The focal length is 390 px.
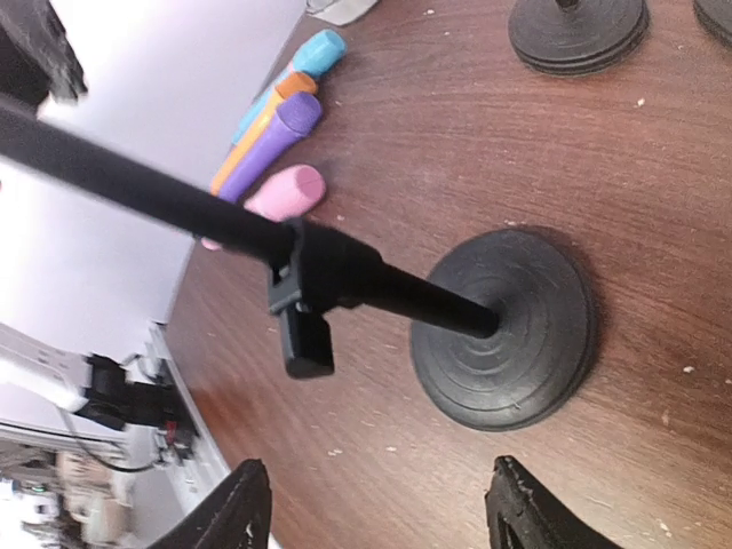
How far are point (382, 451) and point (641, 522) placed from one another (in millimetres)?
165

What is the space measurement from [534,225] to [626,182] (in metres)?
0.060

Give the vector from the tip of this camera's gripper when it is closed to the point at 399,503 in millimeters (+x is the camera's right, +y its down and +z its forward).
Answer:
(17, 94, 126)

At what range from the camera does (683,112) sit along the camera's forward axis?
0.156 m

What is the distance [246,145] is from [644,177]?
434 mm

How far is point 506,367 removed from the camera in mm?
184

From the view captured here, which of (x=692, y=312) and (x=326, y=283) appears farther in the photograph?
(x=692, y=312)

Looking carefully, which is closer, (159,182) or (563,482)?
(159,182)

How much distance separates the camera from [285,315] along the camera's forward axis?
3.84 inches

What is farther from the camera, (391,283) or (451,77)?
(451,77)

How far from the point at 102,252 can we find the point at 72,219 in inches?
3.18

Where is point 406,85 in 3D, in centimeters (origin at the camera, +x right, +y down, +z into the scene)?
(3.2, -17.0, 32.7)

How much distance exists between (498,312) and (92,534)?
85.0 centimetres

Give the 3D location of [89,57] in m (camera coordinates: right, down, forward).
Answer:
(-0.454, -0.345, 0.444)

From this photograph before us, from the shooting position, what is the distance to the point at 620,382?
155 millimetres

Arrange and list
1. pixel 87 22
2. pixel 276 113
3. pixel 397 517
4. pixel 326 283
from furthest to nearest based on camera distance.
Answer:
1. pixel 87 22
2. pixel 276 113
3. pixel 397 517
4. pixel 326 283

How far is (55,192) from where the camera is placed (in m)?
0.481

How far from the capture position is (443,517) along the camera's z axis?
19.5 centimetres

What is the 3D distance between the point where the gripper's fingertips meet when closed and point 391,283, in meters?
0.063

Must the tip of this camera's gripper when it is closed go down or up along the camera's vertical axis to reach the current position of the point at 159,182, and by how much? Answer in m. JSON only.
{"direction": "up", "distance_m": 0.075}

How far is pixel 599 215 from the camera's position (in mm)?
184

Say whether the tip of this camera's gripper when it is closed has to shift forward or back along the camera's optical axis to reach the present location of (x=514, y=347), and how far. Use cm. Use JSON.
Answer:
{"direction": "forward", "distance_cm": 9.2}

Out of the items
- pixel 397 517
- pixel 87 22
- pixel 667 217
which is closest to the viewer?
pixel 667 217

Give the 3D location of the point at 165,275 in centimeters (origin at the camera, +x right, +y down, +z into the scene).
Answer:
(-37.9, 0.7, 64.6)

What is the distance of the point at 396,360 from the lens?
0.253 meters

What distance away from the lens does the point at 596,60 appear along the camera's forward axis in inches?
7.53

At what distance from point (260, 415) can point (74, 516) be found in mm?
705
